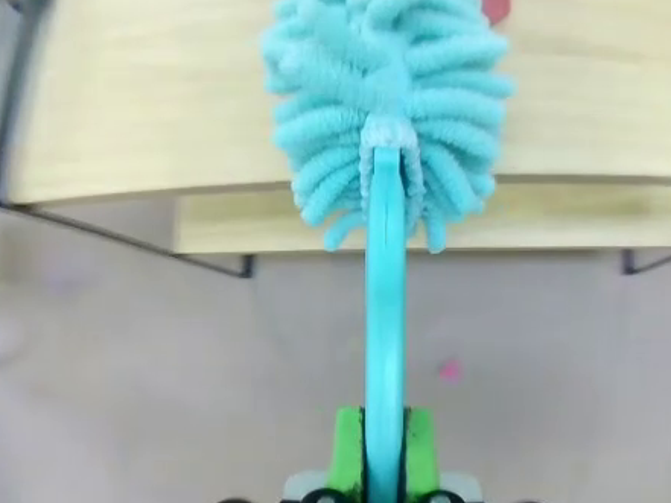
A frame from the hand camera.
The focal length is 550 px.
the top board at 136,99 z-depth:
0.244 m
range to the teal duster at 387,69:
0.139 m
nearer item, the spot at 215,120 vs the spot at 636,324:
The spot at 215,120
camera-to-spot at 295,234 distance:
0.407 m
farther item, the spot at 120,377 vs the spot at 600,435:
The spot at 120,377
the spot at 96,436 range from camera:
0.626 m
